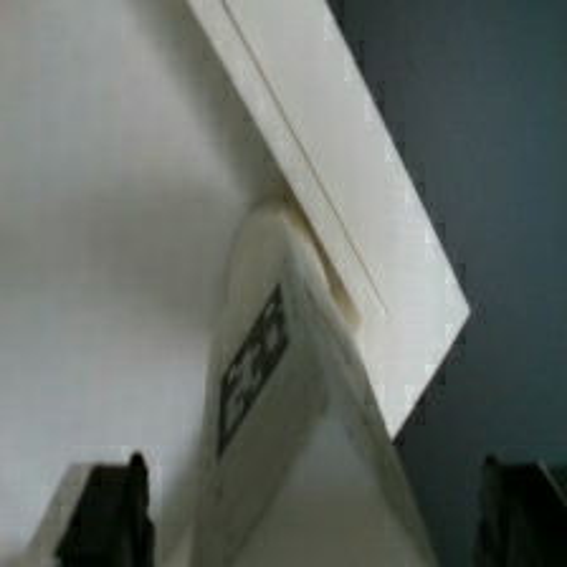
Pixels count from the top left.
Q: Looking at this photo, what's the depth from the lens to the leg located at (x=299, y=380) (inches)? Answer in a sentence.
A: The leg located at (x=299, y=380) has a depth from the camera of 2.6 inches.
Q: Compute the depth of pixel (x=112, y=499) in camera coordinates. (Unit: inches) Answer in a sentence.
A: From the viewpoint of this photo, pixel (x=112, y=499) is 2.9 inches away.
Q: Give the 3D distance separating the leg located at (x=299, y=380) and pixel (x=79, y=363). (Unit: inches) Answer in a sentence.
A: A straight line from the leg located at (x=299, y=380) to pixel (x=79, y=363) would be 4.4 inches long.
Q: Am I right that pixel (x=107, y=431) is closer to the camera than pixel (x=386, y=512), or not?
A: No.
